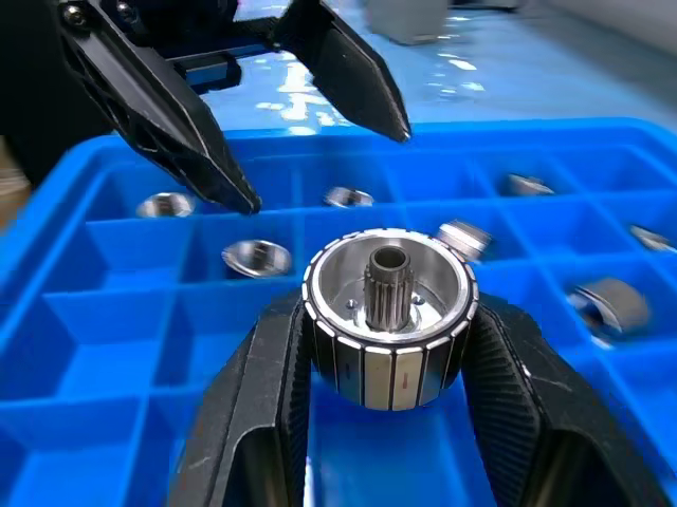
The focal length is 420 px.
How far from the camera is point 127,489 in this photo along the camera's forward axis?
11.2 centimetres

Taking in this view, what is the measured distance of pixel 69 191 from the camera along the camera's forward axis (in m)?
0.191

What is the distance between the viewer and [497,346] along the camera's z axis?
0.073 metres

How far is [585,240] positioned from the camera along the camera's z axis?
0.215 metres

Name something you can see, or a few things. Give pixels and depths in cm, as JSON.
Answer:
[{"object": "ribbed silver roller", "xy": [388, 312], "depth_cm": 8.1}]

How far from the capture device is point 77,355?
16.9 cm

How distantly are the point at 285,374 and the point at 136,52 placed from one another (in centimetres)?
9.4

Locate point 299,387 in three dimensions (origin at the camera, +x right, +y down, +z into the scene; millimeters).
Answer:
(-6, 22, 70)

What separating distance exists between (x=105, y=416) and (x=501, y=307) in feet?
0.414

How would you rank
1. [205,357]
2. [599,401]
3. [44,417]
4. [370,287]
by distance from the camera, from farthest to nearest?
[205,357] → [44,417] → [370,287] → [599,401]

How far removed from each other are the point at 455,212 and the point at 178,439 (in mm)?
158

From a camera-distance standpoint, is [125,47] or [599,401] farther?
[125,47]

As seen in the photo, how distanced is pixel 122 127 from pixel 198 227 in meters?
0.088

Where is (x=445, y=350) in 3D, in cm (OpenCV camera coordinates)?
(2.1, 1.8, 7.7)

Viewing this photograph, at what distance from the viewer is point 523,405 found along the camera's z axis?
0.063m

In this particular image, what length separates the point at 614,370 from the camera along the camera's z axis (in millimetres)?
136

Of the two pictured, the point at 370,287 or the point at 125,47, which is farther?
the point at 125,47

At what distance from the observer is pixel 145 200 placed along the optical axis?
0.766 feet
